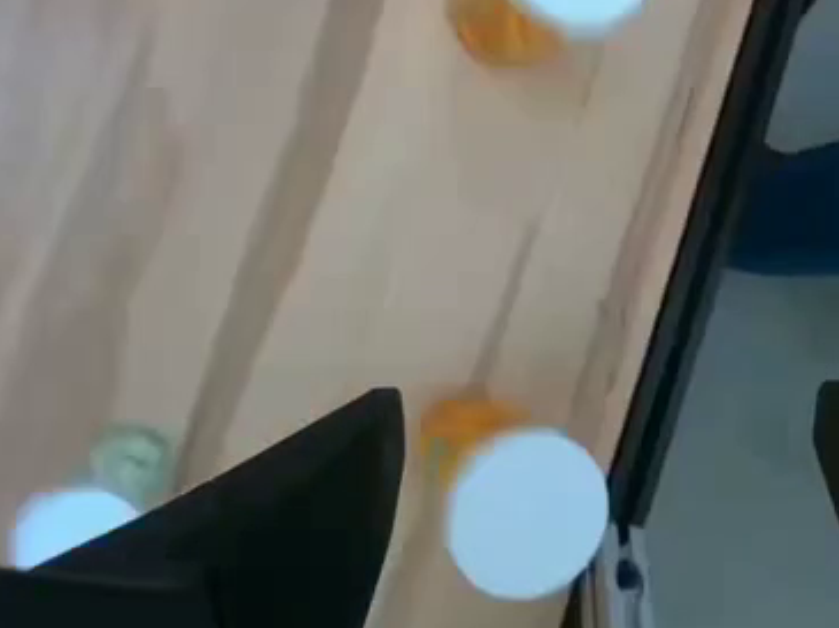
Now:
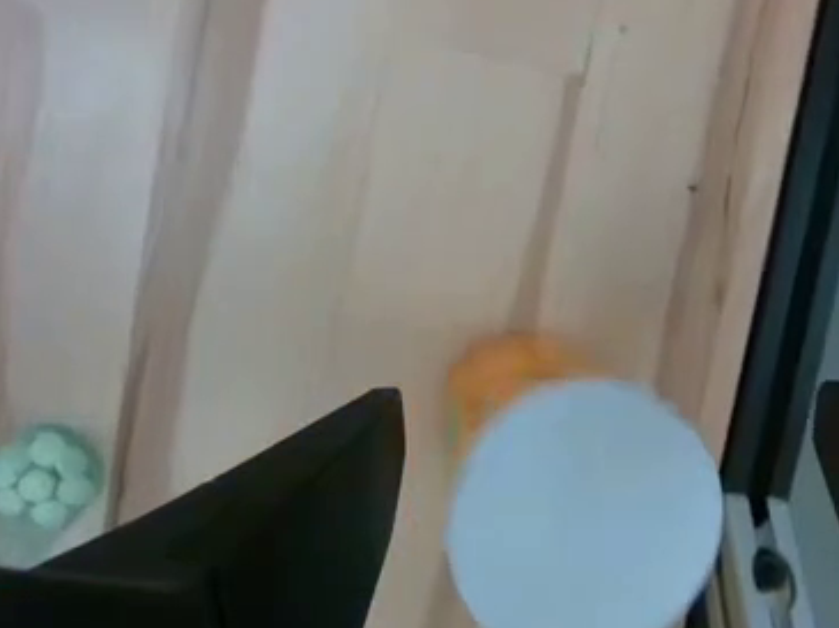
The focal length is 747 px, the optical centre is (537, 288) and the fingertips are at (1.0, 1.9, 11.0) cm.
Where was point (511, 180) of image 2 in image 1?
[481, 289]
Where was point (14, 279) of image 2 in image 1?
[133, 323]
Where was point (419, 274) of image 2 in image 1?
[412, 346]
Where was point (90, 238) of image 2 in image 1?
[190, 301]
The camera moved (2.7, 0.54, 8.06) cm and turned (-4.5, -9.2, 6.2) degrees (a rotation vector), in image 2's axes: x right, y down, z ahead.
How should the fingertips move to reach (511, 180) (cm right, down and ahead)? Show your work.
Match in image 1: (481, 289)
Lens distortion: small
Without the rotation = (481, 289) rotated by (4.5, 9.2, -6.2) degrees = (598, 230)
Shift in x = 598 - 511 = 87 px
Pixels from centre = 598 - 537 = 61 px
Depth = (focal length * move right - pixels from centre * move ahead) / shift = (747 * 2.7 - 61 * 8.06) / 87 = (2016.9 - 491.66) / 87 = 1525.24 / 87 = 17.5 cm
Right of the camera = (x - centre x) * depth / focal length = (511 - 537) * 17.5 / 747 = -0.6 cm
Down from the camera = (y - centre y) * depth / focal length = (180 - 288) * 17.5 / 747 = -2.5 cm
Offset = (right, down, depth) - fingertips = (-0.6, -2.5, 17.5) - (1.0, 1.9, 11.0) = (-1.6, -4.4, 6.5) cm
Would the fingertips close on that exact spot? no
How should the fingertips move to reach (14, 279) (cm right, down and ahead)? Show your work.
Match in image 1: (133, 323)
Lens distortion: small
Without the rotation = (133, 323) rotated by (4.5, 9.2, -6.2) degrees = (280, 298)
Shift in x = 280 - 14 = 266 px
Pixels from centre = 280 - 537 = -257 px
Depth = (focal length * move right - pixels from centre * move ahead) / shift = (747 * 2.7 - (-257) * 8.06) / 266 = (2016.9 - (-2071.42)) / 266 = 4088.32 / 266 = 15.4 cm
Right of the camera = (x - centre x) * depth / focal length = (14 - 537) * 15.4 / 747 = -10.8 cm
Down from the camera = (y - centre y) * depth / focal length = (279 - 288) * 15.4 / 747 = -0.2 cm
Offset = (right, down, depth) - fingertips = (-10.8, -0.2, 15.4) - (1.0, 1.9, 11.0) = (-11.8, -2.1, 4.4) cm
Would the fingertips close on that exact spot? no
